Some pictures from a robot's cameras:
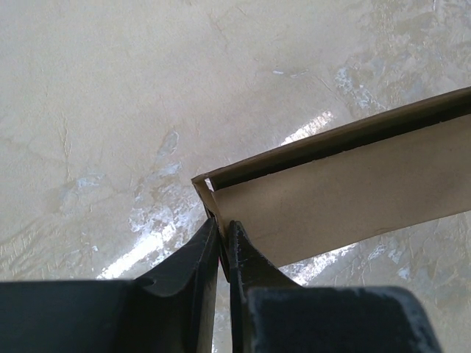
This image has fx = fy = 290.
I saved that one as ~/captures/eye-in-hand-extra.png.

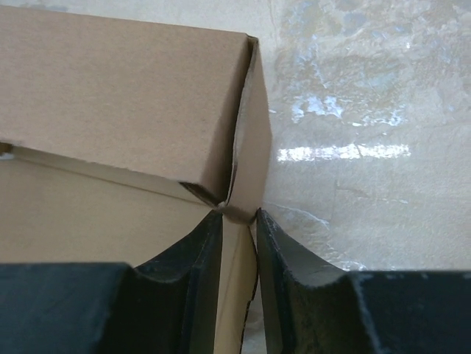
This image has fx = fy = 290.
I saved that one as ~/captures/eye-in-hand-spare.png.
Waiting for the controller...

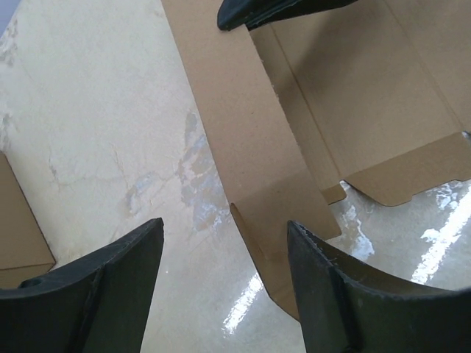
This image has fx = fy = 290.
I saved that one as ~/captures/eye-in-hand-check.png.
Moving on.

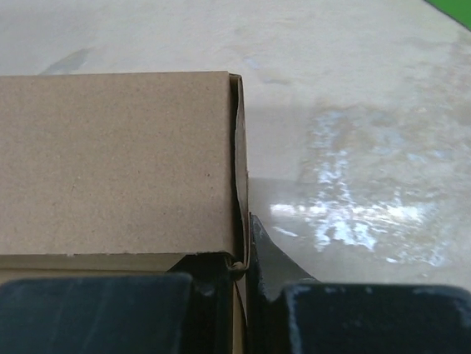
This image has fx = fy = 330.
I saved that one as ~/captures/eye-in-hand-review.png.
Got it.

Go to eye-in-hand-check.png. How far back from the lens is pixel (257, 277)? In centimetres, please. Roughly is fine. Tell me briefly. Roughly 24 centimetres from the viewpoint.
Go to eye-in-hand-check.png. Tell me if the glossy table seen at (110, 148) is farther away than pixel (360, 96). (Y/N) Y.
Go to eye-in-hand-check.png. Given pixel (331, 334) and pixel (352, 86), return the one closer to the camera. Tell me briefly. The closer one is pixel (331, 334).
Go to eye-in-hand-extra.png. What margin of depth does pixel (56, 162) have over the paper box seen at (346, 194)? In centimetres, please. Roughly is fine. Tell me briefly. 10 centimetres more distance.
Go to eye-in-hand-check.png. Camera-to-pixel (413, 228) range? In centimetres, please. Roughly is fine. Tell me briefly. I'd say 21 centimetres.
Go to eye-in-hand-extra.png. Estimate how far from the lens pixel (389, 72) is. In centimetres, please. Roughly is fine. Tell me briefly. 25 centimetres from the camera.
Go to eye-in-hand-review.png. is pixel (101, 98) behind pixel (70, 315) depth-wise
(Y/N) Y.
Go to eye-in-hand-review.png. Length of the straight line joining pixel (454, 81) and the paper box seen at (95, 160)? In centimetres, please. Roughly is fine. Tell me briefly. 18 centimetres or so.
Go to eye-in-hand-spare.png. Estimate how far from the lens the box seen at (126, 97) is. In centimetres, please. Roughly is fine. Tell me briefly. Roughly 9 centimetres from the viewpoint.
